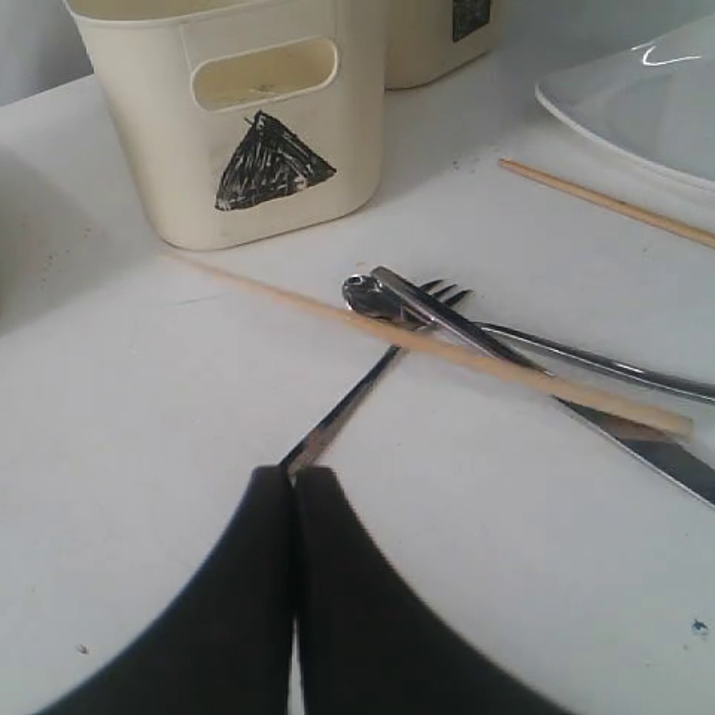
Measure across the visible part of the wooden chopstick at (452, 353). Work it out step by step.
True size ≈ 24.7 cm
Edge pixels: (226, 281), (691, 429)
Apparent size = √((691 - 226)² + (429 - 281)²) = 488 px
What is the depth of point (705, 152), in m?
0.47
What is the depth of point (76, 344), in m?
0.40
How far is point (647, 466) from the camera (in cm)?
29.6
